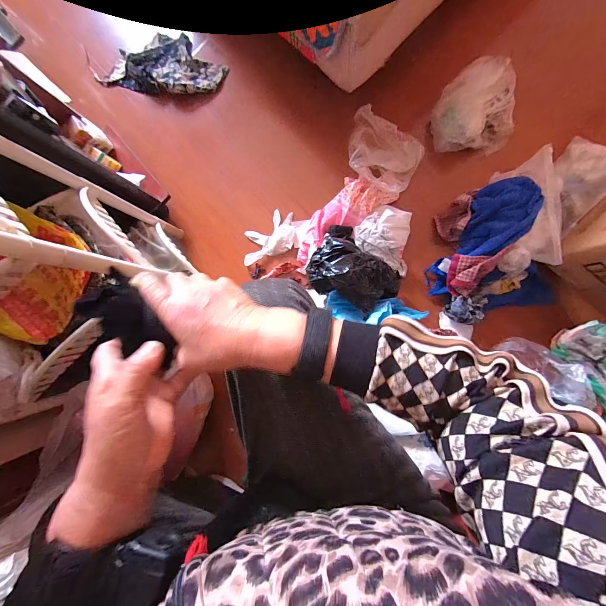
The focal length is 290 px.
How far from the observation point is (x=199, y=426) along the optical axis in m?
0.702

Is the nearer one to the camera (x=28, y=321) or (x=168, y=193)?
(x=28, y=321)

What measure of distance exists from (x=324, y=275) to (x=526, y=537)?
486 mm

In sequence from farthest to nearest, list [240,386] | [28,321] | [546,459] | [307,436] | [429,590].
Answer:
[28,321] > [240,386] > [307,436] > [546,459] > [429,590]

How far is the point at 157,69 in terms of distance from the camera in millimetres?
810

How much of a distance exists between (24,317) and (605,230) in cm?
103.8

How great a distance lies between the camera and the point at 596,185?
0.653m

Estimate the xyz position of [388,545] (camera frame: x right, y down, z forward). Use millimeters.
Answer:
(46, 131, 155)

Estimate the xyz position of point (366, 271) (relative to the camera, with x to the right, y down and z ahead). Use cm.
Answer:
(13.0, -6.4, 58.7)

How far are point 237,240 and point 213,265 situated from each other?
9.7cm

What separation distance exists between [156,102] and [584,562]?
3.697 feet

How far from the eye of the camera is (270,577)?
16.3 centimetres

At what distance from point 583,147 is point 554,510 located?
0.884 meters

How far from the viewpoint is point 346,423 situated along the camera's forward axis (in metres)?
0.350

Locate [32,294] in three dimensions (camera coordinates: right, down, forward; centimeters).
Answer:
(-44.4, -1.3, 47.0)

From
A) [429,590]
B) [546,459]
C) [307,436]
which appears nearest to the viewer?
[429,590]

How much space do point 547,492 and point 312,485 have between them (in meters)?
0.244

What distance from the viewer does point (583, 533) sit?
5.41 inches

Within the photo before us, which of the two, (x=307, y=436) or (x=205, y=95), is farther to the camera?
(x=205, y=95)

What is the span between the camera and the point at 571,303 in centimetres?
67.0

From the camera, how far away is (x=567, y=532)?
0.141m

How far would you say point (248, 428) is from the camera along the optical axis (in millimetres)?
388

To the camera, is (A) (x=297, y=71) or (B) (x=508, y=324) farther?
(A) (x=297, y=71)
